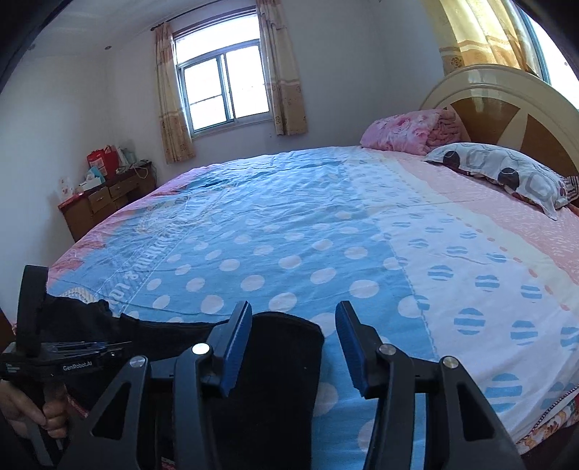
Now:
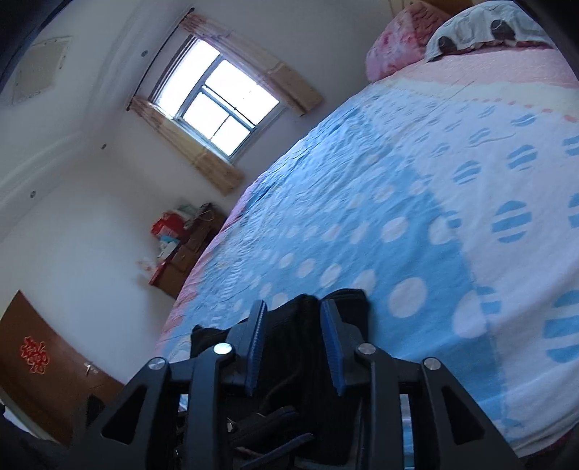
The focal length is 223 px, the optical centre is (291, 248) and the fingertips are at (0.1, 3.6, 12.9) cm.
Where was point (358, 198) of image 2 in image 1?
[325, 243]
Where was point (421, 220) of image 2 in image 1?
[392, 292]
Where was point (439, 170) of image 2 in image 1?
[415, 259]
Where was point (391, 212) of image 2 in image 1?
[363, 273]
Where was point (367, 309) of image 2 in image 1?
[322, 346]
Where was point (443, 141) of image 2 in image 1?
[423, 238]
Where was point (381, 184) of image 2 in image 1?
[353, 243]
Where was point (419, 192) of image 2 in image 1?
[393, 268]
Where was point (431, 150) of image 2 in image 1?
[410, 239]
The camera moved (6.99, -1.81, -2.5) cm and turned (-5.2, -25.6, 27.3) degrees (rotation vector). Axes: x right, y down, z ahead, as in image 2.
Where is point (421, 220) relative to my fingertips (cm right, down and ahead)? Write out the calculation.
In image 1: (392, 292)
Lens distortion: significant, but it mostly cancels in the depth
Without the rotation = (392, 292) rotated by (5.2, 25.6, -27.3) degrees = (561, 183)
Shift in x = 561 - 421 = 140 px
Pixels from centre = 561 - 291 = 270 px
Depth = (focal length * move right - pixels from centre * move ahead) / shift = (223 * 6.99 - 270 * (-2.5)) / 140 = (1558.77 - (-675)) / 140 = 2233.77 / 140 = 16.0 cm
Right of the camera ~ 10.6 cm
Down from the camera ~ -2.3 cm
Offset = (right, down, depth) - fingertips = (10.6, -2.3, 16.0) - (0.1, 3.6, 12.9) = (10.5, -5.9, 3.1) cm
Would the fingertips close on that exact spot? no
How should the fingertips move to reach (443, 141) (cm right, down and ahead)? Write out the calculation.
In image 1: (423, 238)
Lens distortion: too large to triangulate
Depth by eye ~ 19.1 cm
Right of the camera ~ 17.6 cm
Down from the camera ~ -12.5 cm
Offset = (right, down, depth) - fingertips = (17.6, -12.5, 19.1) - (0.1, 3.6, 12.9) = (17.5, -16.1, 6.2) cm
Would the fingertips close on that exact spot? no
